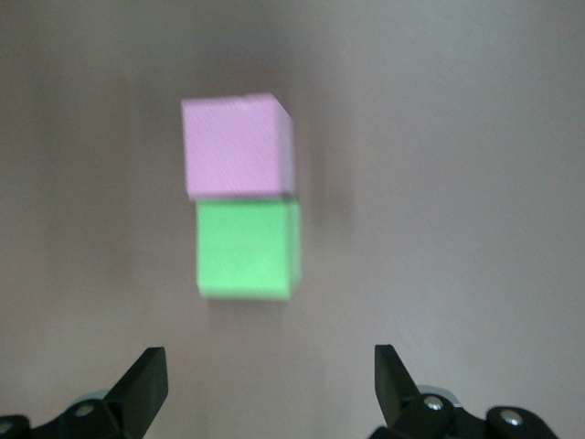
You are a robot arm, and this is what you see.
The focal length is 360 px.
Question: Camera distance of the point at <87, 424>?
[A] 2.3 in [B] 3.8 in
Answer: B

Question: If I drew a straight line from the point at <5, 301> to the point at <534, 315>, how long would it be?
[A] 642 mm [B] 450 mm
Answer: B

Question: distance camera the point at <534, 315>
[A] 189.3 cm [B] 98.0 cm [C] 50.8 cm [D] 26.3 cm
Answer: D

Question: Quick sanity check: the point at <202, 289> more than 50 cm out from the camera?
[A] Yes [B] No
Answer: B

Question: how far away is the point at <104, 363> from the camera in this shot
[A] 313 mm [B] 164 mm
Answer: A

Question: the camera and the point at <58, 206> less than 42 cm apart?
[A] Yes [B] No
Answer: A

